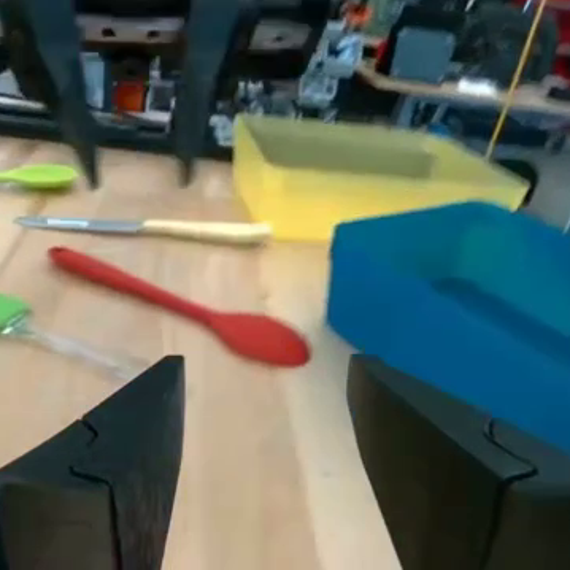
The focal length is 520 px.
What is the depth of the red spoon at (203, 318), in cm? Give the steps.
Real size ~ 18.4 cm
Opposite edges: (63, 271), (308, 354)
Size in pixels = sqrt((308 - 63)**2 + (354 - 271)**2) = 259 px
Depth = focal length * real size / size in pixels = 520 * 18.4 / 259 = 36.9 cm
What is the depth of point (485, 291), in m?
0.423
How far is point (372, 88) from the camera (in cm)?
215.1
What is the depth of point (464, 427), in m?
0.071
